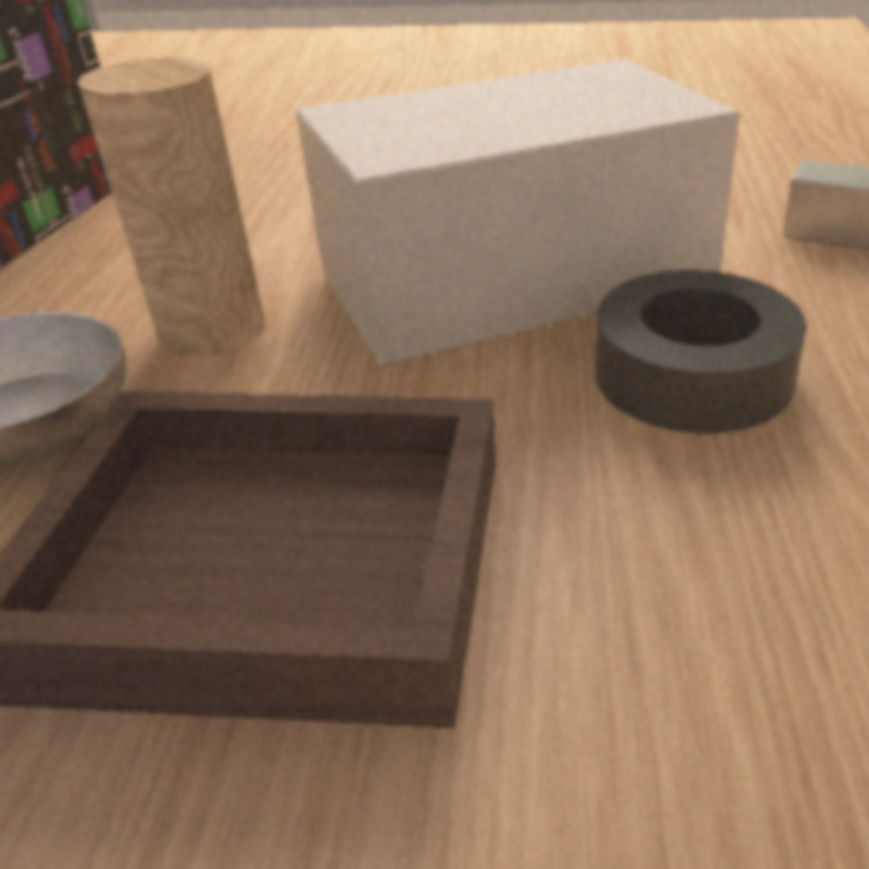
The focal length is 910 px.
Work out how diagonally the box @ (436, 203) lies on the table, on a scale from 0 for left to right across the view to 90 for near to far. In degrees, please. 20
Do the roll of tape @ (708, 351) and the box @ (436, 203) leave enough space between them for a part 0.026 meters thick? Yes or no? No
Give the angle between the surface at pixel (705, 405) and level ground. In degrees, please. 90
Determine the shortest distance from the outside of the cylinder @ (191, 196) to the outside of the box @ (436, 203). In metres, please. 0.024
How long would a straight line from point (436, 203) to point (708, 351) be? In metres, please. 0.082
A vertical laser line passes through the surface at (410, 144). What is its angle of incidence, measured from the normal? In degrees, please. 0
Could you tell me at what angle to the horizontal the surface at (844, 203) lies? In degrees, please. 90
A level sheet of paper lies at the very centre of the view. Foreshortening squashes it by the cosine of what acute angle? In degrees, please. 54
